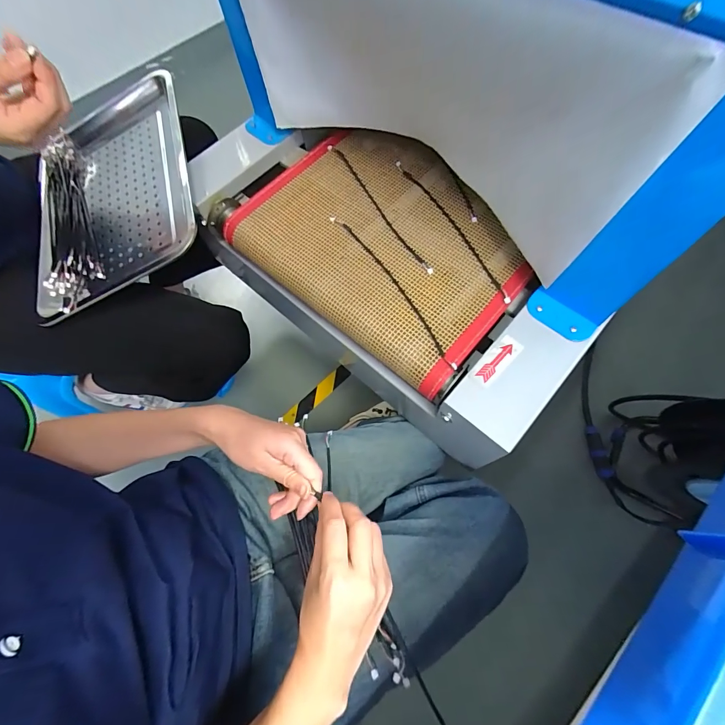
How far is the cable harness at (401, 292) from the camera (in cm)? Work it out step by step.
Opposite edges: (332, 217), (454, 369)
Actual size: about 25.7 cm
Size in pixels = sqrt((454 - 332)^2 + (369 - 217)^2) = 195 px
Focal length: about 360 px
Depth = focal length * actual size / size in pixels = 360 * 25.7 / 195 = 47.4 cm
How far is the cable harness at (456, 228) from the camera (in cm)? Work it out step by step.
Opposite edges: (398, 161), (510, 302)
Actual size: about 25.6 cm
Size in pixels = sqrt((510 - 398)^2 + (302 - 161)^2) = 180 px
Depth = focal length * actual size / size in pixels = 360 * 25.6 / 180 = 51.2 cm
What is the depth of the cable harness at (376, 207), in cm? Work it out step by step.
Opposite edges: (332, 147), (430, 273)
Actual size: about 23.7 cm
Size in pixels = sqrt((430 - 332)^2 + (273 - 147)^2) = 160 px
Depth = focal length * actual size / size in pixels = 360 * 23.7 / 160 = 53.3 cm
